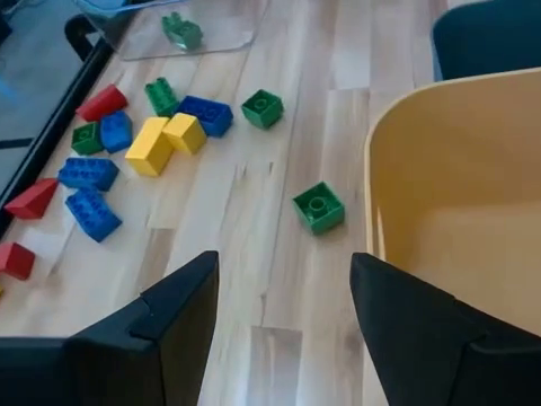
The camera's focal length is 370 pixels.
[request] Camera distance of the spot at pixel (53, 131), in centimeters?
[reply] about 47.5 centimeters
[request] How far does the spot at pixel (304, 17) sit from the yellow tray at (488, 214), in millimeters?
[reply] about 360 millimeters
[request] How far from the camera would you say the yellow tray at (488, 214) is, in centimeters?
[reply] about 27.5 centimeters
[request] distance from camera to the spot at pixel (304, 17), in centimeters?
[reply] about 49.7 centimeters
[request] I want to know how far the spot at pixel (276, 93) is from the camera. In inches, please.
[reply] about 16.7 inches
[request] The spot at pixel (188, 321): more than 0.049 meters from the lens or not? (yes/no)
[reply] yes
